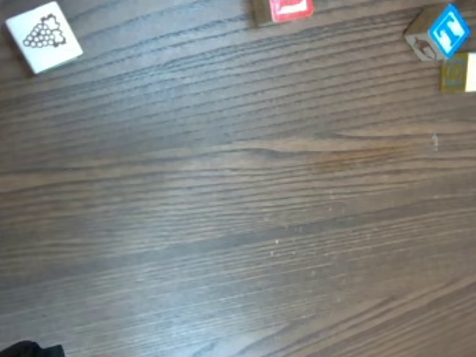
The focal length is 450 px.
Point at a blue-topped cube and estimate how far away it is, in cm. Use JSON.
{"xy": [436, 33], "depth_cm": 33.7}
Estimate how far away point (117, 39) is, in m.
0.289
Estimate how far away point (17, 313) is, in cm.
31.2
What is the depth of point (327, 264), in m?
0.395
